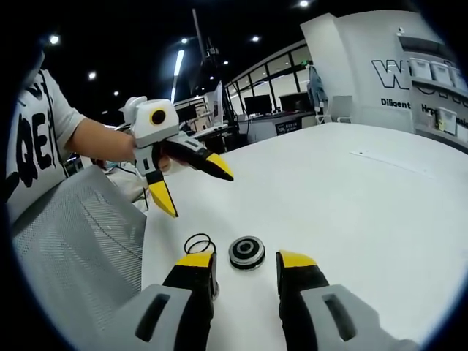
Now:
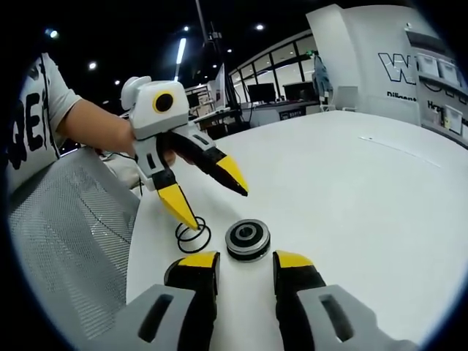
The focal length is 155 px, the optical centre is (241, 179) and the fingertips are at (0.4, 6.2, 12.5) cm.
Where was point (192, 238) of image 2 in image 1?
[199, 251]
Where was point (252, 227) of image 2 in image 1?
[250, 243]
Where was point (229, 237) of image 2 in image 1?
[232, 251]
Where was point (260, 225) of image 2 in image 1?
[257, 241]
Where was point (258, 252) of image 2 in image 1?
[256, 262]
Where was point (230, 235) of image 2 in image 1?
[232, 249]
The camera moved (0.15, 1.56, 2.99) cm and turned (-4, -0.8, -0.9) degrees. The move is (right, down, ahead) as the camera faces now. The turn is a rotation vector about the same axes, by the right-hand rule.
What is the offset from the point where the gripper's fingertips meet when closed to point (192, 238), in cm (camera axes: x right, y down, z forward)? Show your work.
Match in image 1: (199, 251)
Lens distortion: small
Without the rotation = (199, 251) rotated by (4, 0.8, 0.9) degrees = (201, 237)
Shift in x = 201 - 192 = 9 px, too small to triangulate
Depth by eye ~ 17.3 cm
Right of the camera ~ -6.0 cm
Down from the camera ~ 7.2 cm
Offset = (right, down, depth) - fingertips = (-6.0, 7.2, 17.3) - (0.4, 6.2, 12.5) = (-6.4, 1.0, 4.8) cm
Would closing now pinch that exact spot? no
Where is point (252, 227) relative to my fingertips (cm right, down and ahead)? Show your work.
Match in image 1: (250, 243)
Lens distortion: small
Without the rotation = (250, 243) rotated by (4, 0.8, 0.9) degrees = (251, 231)
Shift in y = 231 - 227 = 4 px, too small to triangulate
Depth by eye ~ 14.5 cm
Right of the camera ~ 1.1 cm
Down from the camera ~ 4.7 cm
Offset = (right, down, depth) - fingertips = (1.1, 4.7, 14.5) - (0.4, 6.2, 12.5) = (0.7, -1.5, 2.0) cm
Would closing now pinch that exact spot? no
